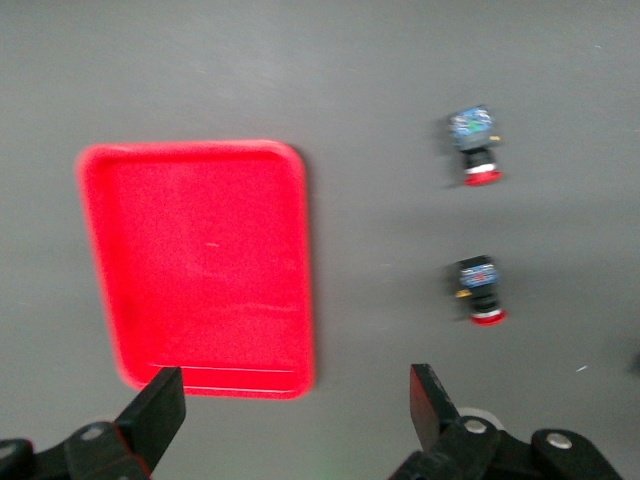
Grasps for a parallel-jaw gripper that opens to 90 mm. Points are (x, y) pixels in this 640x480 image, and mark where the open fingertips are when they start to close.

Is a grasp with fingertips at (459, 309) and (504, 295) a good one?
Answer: Yes

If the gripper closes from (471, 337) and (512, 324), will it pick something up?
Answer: No

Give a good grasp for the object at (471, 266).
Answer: [[450, 298], [501, 285]]

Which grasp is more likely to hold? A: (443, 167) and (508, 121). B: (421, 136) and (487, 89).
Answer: A

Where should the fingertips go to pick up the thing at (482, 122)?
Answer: [[447, 154], [498, 136]]

